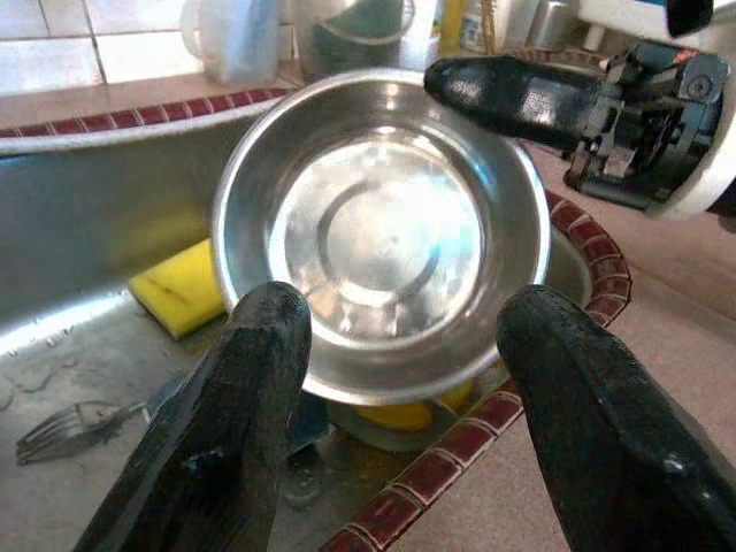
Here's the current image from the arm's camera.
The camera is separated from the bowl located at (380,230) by 231 mm.
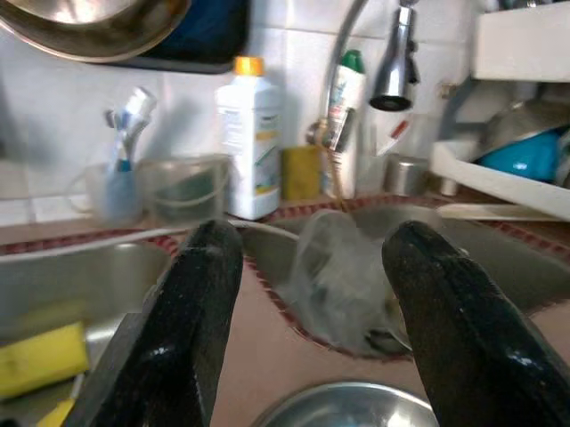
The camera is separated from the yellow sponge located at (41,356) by 439 mm.
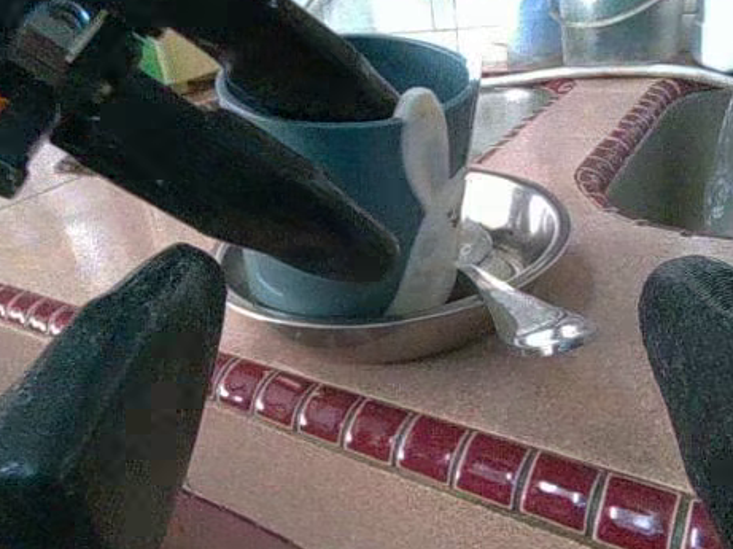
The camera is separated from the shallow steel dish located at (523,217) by 257 mm.
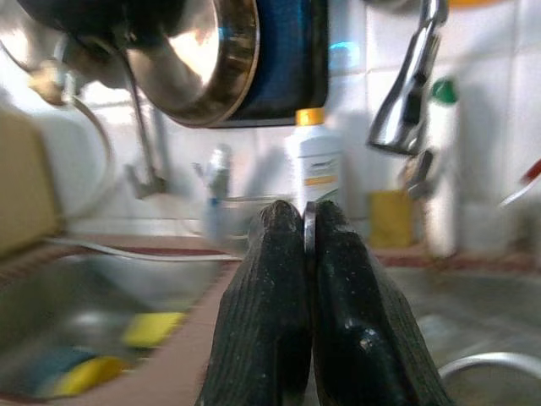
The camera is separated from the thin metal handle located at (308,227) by 83 mm.
